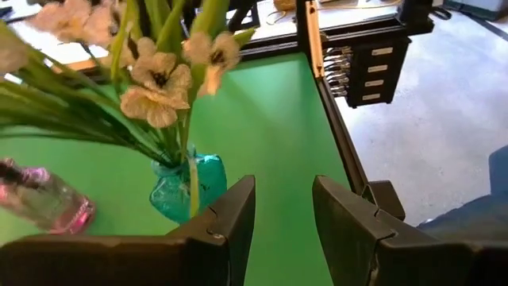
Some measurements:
Measured from the camera, the vase at (170, 195) is 254 millimetres away.
Aligning the claw with the vase at (170, 195) in the end effector's frame takes 96 millimetres to the left and 77 millimetres down.
